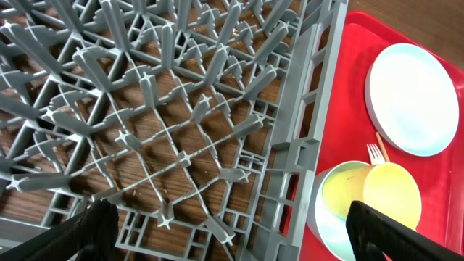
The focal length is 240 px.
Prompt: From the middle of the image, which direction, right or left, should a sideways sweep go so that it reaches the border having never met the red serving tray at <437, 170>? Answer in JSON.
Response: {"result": "left"}

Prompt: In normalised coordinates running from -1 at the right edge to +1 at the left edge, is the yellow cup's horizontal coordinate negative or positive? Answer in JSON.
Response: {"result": "negative"}

